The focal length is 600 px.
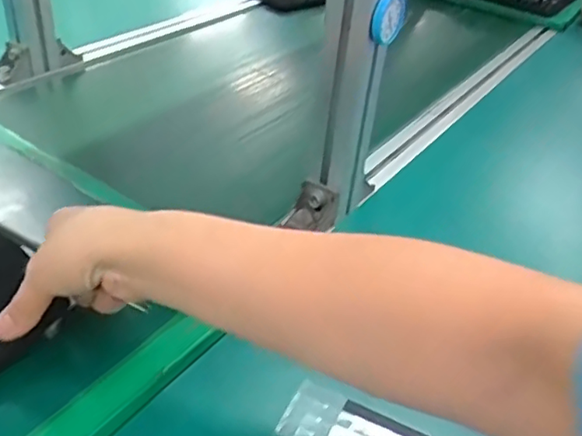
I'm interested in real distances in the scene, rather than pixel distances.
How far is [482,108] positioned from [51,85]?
934 mm

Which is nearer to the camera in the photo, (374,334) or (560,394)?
(560,394)

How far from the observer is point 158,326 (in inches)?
16.16

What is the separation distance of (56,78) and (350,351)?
0.585m

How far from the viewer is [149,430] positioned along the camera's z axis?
37.1cm

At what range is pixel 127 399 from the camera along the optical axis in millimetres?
375

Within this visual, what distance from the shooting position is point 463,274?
0.997 feet

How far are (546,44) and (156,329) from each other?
84.6cm

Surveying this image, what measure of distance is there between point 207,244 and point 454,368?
0.142m

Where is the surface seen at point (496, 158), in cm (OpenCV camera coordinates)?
(49.0, -14.3, 142.5)

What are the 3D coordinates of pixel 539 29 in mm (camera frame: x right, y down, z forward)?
(400, -303, 955)

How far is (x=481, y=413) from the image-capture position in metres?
0.298

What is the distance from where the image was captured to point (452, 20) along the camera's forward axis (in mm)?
1070

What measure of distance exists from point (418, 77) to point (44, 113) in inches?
33.15

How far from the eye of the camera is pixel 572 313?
276mm

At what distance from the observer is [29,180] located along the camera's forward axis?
0.537 m

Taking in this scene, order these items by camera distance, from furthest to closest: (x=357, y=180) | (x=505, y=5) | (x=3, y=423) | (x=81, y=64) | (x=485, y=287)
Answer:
(x=505, y=5)
(x=81, y=64)
(x=357, y=180)
(x=3, y=423)
(x=485, y=287)

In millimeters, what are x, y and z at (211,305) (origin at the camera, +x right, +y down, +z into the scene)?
(-44, 48, 333)

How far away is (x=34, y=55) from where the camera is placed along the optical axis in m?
0.700

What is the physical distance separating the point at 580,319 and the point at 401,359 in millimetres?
87

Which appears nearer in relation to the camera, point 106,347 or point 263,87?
point 106,347

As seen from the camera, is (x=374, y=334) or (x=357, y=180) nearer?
(x=374, y=334)

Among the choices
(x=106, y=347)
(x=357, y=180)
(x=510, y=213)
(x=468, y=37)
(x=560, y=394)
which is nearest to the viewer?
(x=560, y=394)
